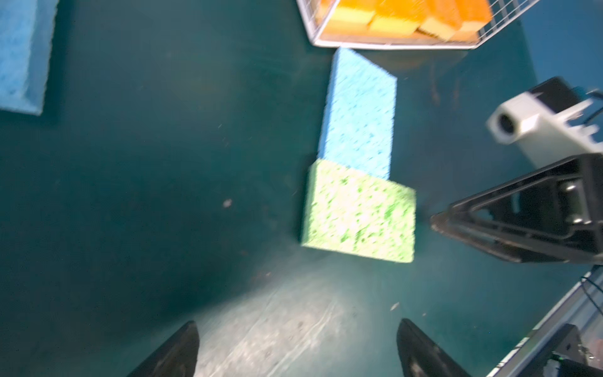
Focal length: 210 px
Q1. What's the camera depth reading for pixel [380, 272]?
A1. Roughly 8.4 inches.

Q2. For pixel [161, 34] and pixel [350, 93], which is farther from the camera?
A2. The more distant is pixel [350, 93].

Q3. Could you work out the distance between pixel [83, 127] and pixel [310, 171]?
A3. 6.4 inches or so.

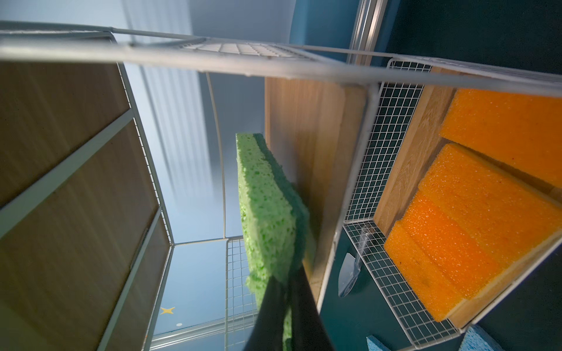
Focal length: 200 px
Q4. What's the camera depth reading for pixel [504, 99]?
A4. Roughly 7.6 inches.

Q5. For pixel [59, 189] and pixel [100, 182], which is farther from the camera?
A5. The more distant is pixel [100, 182].

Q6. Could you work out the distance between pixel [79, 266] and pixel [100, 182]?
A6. 2.4 inches or so.

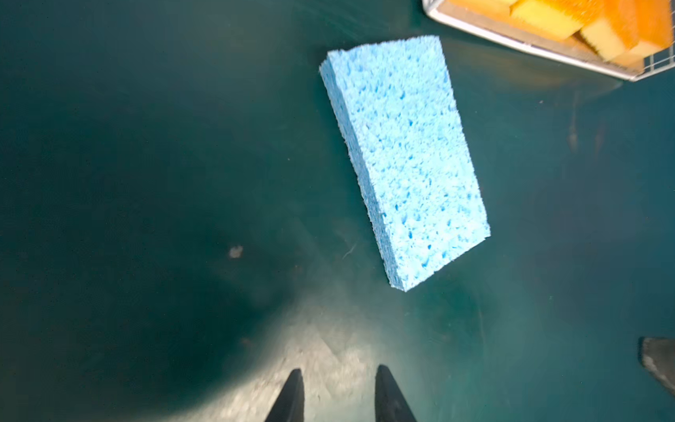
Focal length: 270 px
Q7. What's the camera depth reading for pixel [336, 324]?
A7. Roughly 5.4 inches.

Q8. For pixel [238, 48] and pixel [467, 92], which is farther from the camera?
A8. The more distant is pixel [467, 92].

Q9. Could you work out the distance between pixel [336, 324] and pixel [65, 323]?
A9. 4.2 inches or so.

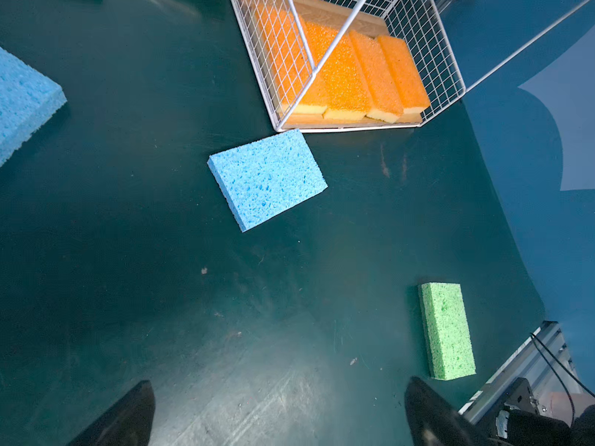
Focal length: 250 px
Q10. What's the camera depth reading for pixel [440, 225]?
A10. Roughly 16.5 inches.

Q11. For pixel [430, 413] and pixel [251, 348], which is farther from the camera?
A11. The more distant is pixel [251, 348].

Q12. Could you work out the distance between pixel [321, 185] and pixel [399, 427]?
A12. 10.7 inches or so.

